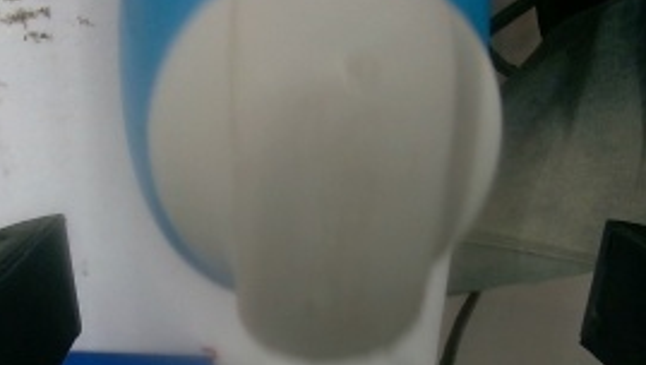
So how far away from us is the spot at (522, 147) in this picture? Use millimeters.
441 millimeters.
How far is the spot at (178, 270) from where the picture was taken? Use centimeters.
30.7 centimeters.
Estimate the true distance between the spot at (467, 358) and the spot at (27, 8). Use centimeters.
109.8 centimeters.
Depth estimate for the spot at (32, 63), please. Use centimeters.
26.8 centimeters.
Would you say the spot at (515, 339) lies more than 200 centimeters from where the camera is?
No.
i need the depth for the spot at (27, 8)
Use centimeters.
26.1 centimeters.
